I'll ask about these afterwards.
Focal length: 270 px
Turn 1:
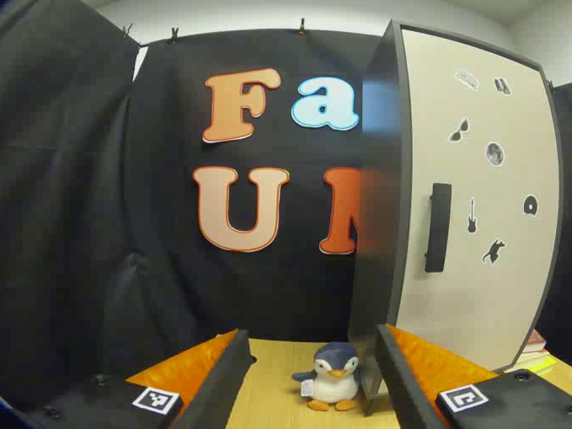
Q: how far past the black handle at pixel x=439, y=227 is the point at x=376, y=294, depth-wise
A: 13.6 cm
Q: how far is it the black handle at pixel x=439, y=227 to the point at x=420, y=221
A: 3.5 cm
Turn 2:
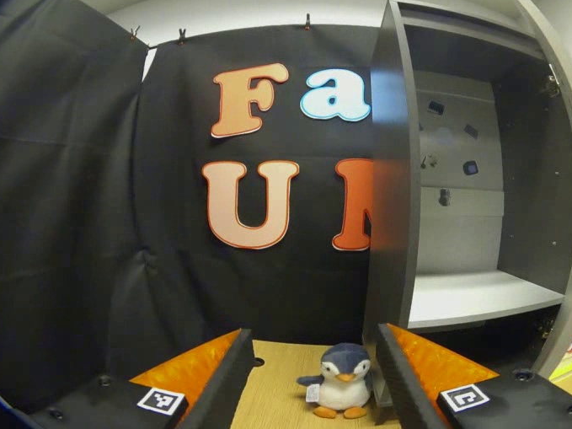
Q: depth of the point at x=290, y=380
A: 60.2 cm
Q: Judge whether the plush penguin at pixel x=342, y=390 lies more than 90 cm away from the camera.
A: nope
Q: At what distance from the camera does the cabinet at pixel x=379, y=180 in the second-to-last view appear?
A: 51.2 cm
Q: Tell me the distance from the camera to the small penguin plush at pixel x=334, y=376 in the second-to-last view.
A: 49.3 cm
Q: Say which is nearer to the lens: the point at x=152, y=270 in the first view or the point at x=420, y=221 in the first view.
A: the point at x=420, y=221 in the first view
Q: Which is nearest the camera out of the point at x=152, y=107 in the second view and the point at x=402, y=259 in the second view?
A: the point at x=402, y=259 in the second view
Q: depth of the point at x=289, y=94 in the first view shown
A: 88.4 cm
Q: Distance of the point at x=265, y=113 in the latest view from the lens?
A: 86.4 cm
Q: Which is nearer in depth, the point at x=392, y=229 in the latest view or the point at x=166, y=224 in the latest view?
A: the point at x=392, y=229 in the latest view
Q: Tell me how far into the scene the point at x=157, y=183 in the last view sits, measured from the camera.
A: 88.9 cm
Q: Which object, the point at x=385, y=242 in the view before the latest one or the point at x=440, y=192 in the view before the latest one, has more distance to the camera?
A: the point at x=385, y=242 in the view before the latest one
